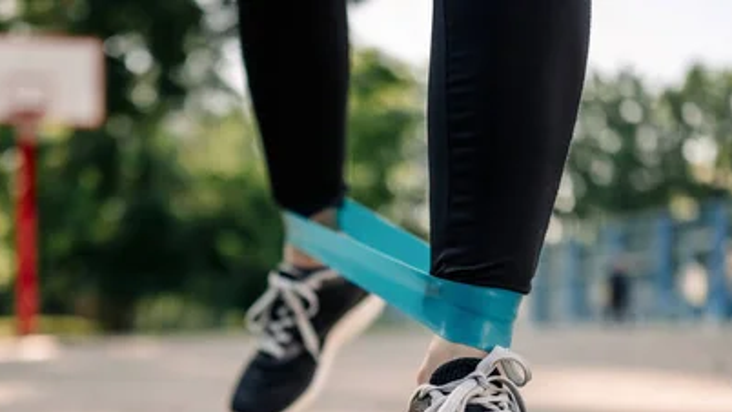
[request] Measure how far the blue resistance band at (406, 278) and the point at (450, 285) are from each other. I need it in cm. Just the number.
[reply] 8.9
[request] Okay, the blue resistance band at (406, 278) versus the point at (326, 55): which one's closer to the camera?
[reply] blue resistance band at (406, 278)
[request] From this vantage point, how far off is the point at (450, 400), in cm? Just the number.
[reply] 98.1
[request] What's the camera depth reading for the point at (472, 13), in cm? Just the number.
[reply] 97.2
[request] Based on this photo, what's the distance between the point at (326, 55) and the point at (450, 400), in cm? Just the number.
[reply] 43.5
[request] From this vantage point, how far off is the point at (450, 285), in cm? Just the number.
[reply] 101.6
